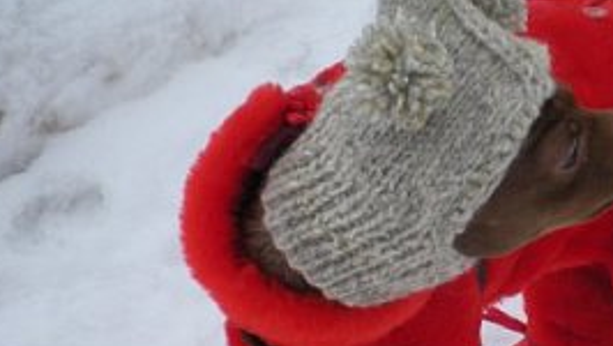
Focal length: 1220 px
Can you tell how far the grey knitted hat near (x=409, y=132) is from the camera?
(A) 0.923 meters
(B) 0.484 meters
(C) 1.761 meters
(B) 0.484 meters

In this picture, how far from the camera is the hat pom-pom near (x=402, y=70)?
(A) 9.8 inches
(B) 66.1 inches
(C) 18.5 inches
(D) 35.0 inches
(C) 18.5 inches

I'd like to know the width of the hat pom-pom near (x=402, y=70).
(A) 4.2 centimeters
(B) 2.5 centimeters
(A) 4.2 centimeters

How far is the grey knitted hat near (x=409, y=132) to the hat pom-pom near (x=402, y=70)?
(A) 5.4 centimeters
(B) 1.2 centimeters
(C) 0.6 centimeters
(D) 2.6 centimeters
(D) 2.6 centimeters

